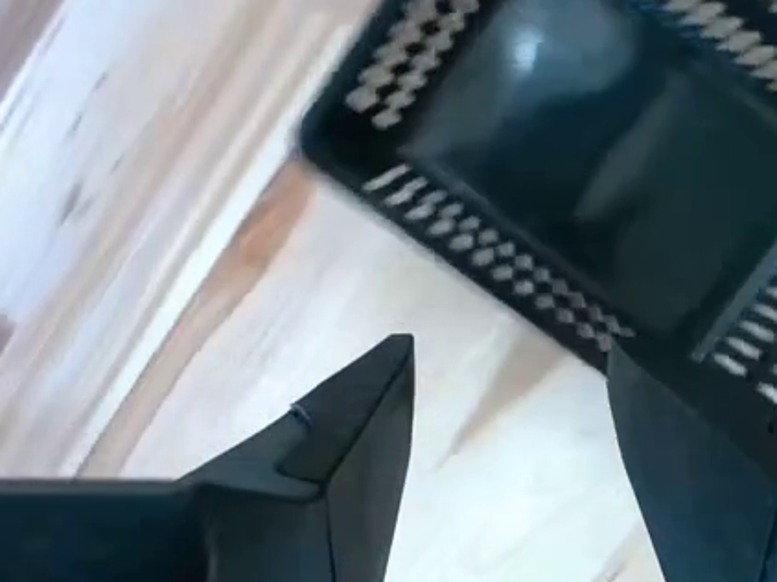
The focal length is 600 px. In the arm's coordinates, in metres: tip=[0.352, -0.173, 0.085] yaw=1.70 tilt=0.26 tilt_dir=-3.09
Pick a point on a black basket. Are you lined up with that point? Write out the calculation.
Black basket: at (634, 109)
Where the gripper would land: (492, 288)
Offset right in the picture ≈ 0.048 m
Offset up in the picture ≈ 0.061 m
Picture right, in the arm's axes = (cos(yaw), sin(yaw)) = (cos(1.70), sin(1.70)) = (-0.129, 0.992)
Picture up, in the arm's axes = (-sin(yaw), cos(yaw)) = (-0.992, -0.129)
Move = offset right × picture right + offset up × picture up = 0.048 × (-0.129, 0.992) + 0.061 × (-0.992, -0.129) = (-0.067, 0.040) m
Goal = tip + move = (0.352, -0.173) + (-0.067, 0.040) = (0.285, -0.133) m
Length of the move = √((-0.067)² + 0.040²) = 0.078 m
Lined up (within 0.02 m)? 0.078 ≥ 0.02, so no
